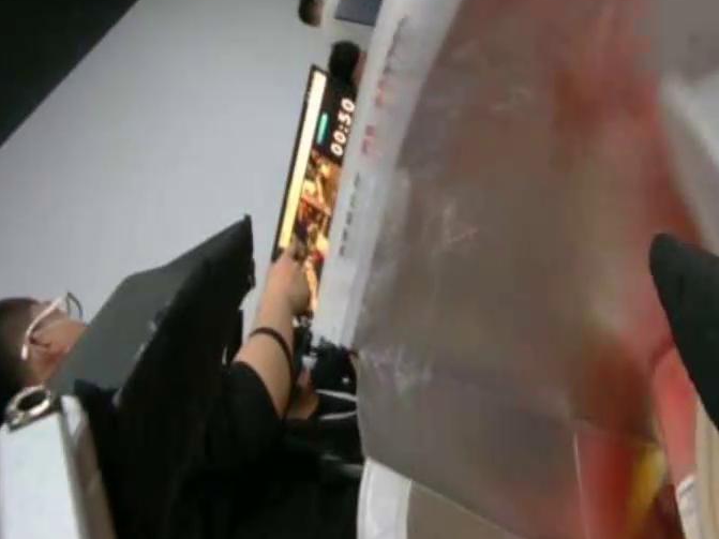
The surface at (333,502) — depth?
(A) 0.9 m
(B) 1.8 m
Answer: (A) 0.9 m
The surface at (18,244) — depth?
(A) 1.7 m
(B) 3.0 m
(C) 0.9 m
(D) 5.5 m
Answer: (B) 3.0 m
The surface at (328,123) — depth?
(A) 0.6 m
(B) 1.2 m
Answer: (B) 1.2 m
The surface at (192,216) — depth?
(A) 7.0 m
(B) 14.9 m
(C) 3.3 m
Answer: (C) 3.3 m
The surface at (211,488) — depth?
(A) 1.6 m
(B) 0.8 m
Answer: (B) 0.8 m
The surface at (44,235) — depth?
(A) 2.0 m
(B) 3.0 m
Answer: (B) 3.0 m
